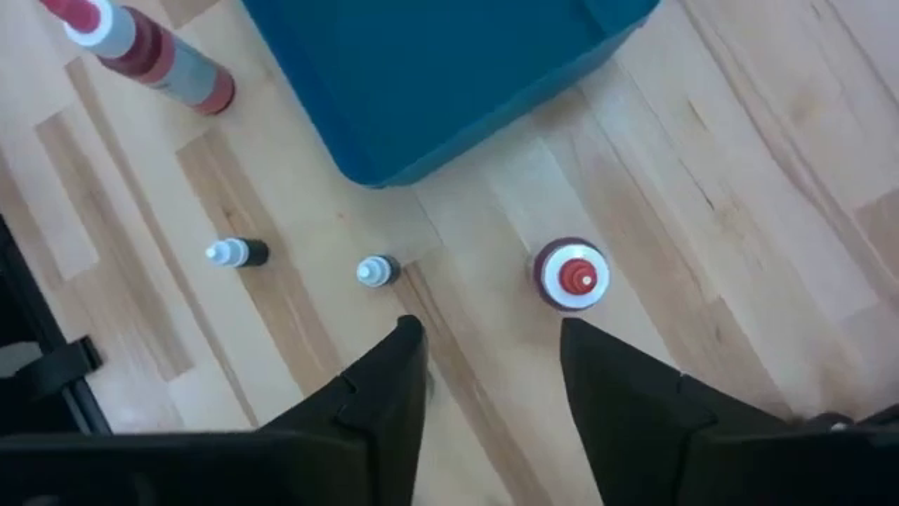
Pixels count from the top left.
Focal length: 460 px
The gripper's remaining advance to be level with the bottle at [138, 49] is 16.4 centimeters.
The gripper's remaining advance to be level with the white cap at [229, 252] is 16.1 centimeters.
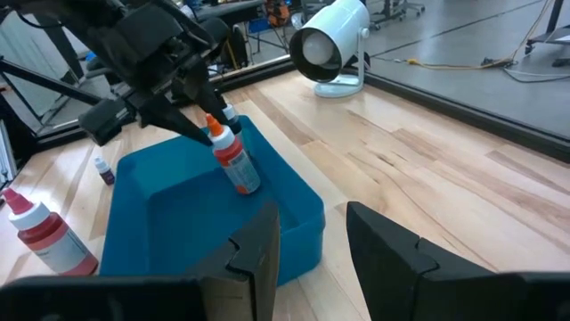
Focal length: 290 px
The gripper's remaining advance to be level with the bottle at [46, 234] is 13.8 centimeters.
